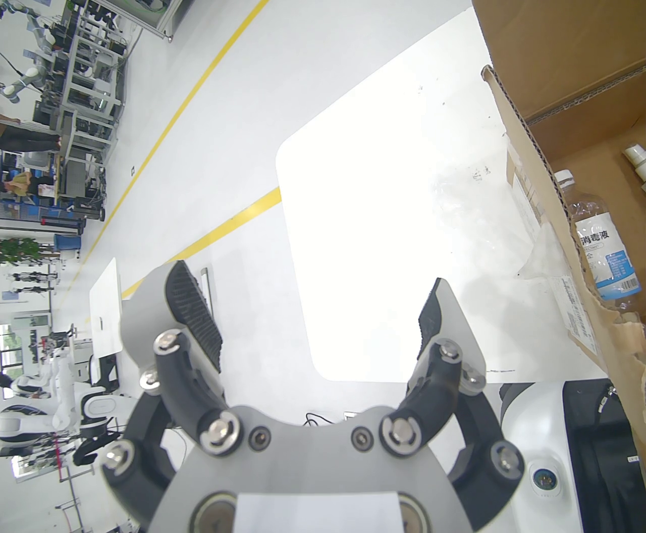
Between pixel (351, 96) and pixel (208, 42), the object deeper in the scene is pixel (208, 42).
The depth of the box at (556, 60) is 16.4 centimeters.
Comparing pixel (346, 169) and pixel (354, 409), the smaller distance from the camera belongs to pixel (346, 169).
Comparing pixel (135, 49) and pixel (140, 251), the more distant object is pixel (135, 49).
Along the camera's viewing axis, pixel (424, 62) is 40.2 centimeters out.
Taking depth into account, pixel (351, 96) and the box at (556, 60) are 39.5 centimeters apart.
